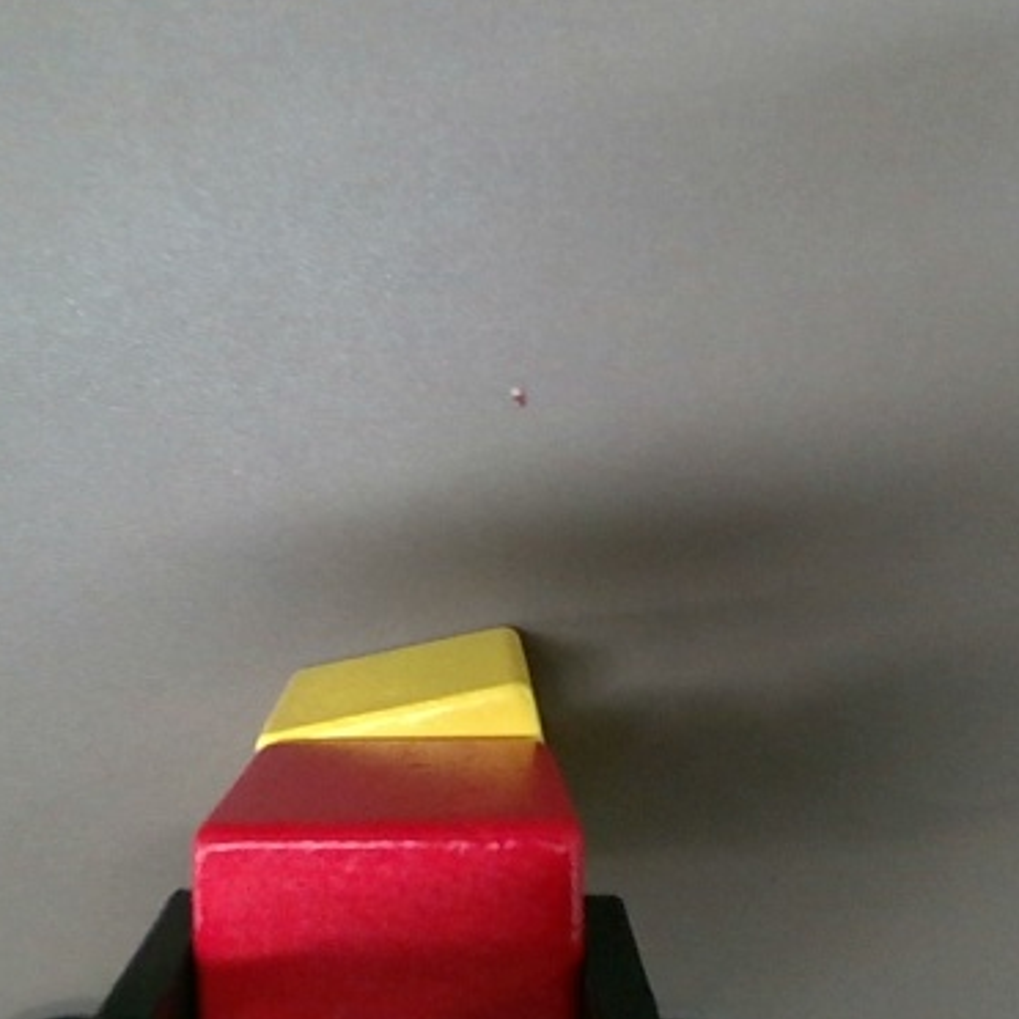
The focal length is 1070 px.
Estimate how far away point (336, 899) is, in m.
0.131
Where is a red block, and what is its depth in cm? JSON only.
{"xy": [388, 885], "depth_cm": 13.0}
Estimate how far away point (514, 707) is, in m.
0.187
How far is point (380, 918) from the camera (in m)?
0.131
